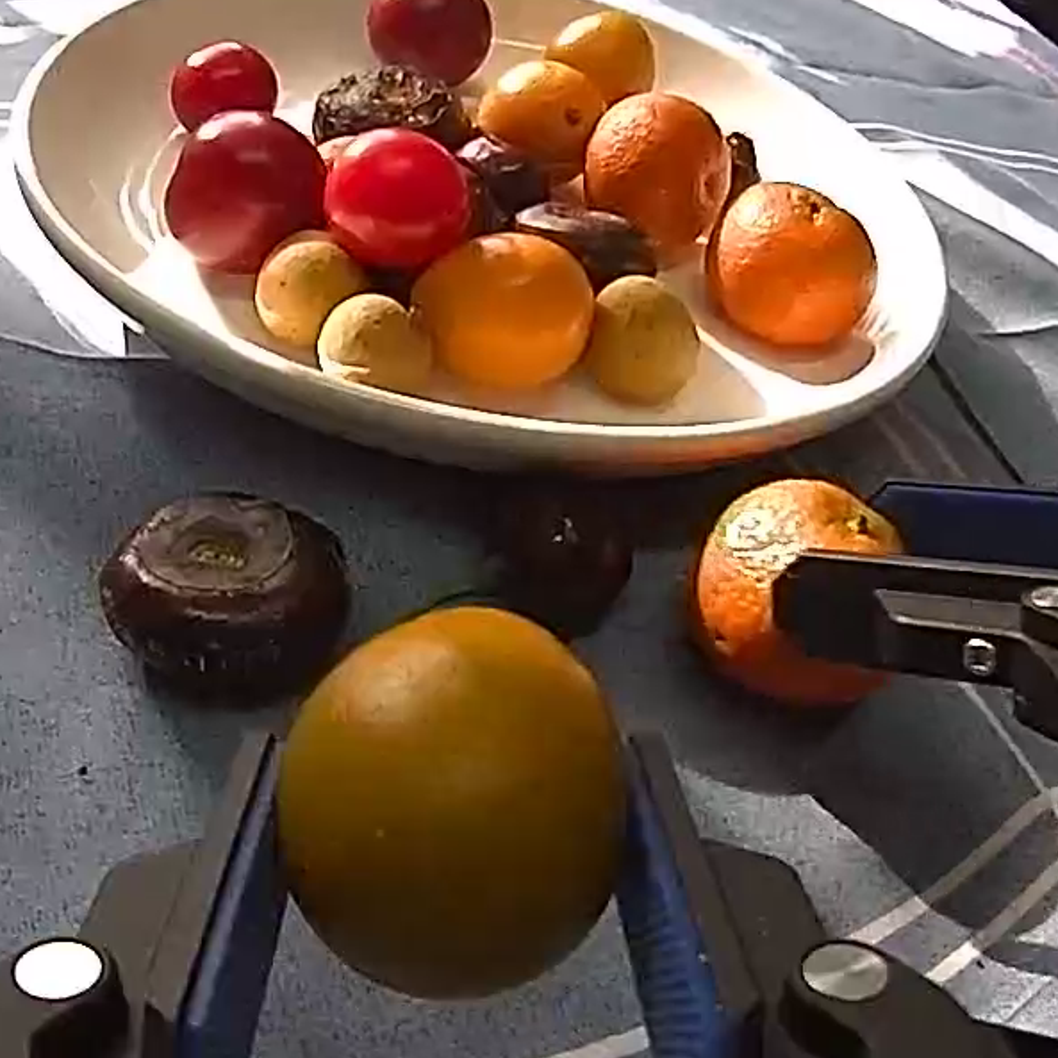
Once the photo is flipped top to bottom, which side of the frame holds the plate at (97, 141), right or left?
left

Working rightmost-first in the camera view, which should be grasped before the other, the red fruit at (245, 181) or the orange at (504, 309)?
the orange

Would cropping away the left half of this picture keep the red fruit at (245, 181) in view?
no

